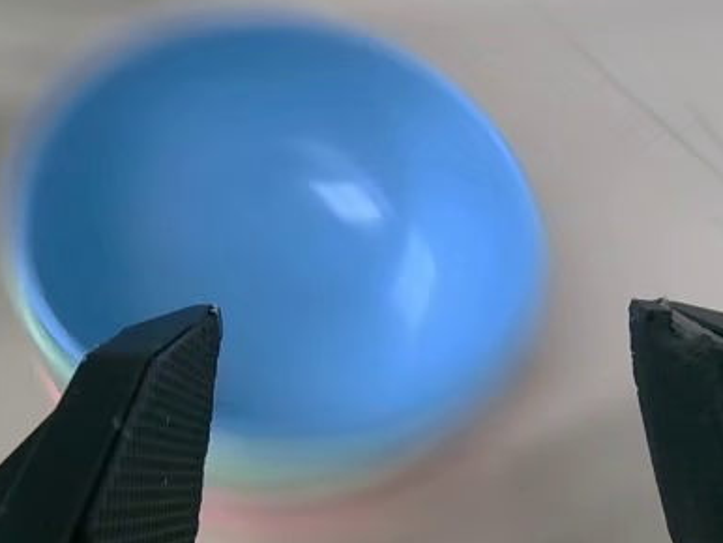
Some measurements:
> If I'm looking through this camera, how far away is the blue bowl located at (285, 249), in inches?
Close to 9.7 inches.
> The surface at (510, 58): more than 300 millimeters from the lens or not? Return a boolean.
true
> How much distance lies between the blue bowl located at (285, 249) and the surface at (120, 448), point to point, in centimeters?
Roughly 18.2 centimeters.
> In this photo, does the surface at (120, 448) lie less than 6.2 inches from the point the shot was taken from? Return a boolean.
true
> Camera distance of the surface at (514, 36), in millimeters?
Roughly 375 millimeters.
